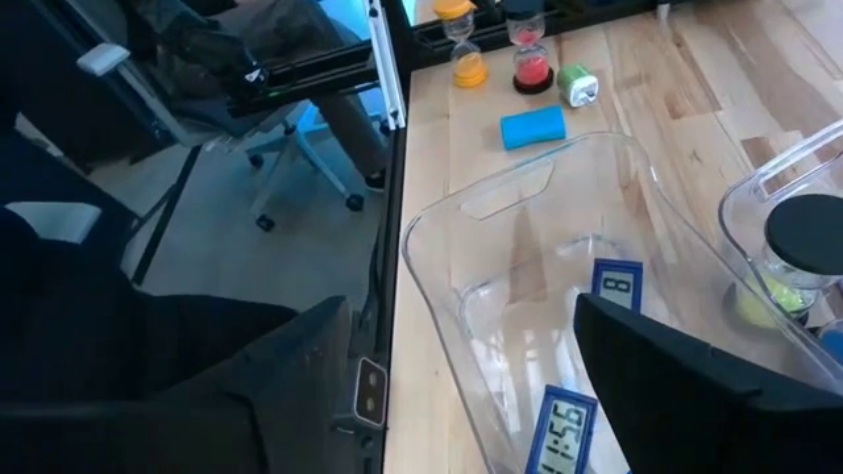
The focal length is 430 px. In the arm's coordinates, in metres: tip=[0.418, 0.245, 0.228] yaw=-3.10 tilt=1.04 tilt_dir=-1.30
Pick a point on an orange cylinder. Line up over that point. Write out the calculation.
Orange cylinder: pixel (455, 28)
Going straight down, the gripper lands at: (566, 455)
Gap right in the image ≈ -0.037 m
Gap up in the image ≈ 0.415 m
Image right, in the arm's axes = (cos(yaw), sin(yaw)) = (cos(-3.10), sin(-3.10)) = (-0.999, -0.042)
Image up, in the arm's axes = (-sin(yaw), cos(yaw)) = (0.042, -0.999)
Move = gap right · image right + gap up · image up = -0.037 · (-0.999, -0.042) + 0.415 · (0.042, -0.999) = (0.054, -0.413) m
New position = tip + move = (0.418, 0.245) + (0.054, -0.413) = (0.472, -0.168) m
Length of the move = √(0.054² + (-0.413)²) = 0.417 m
Lined up before the move (within 0.02 m)? 0.417 ≥ 0.02, so no
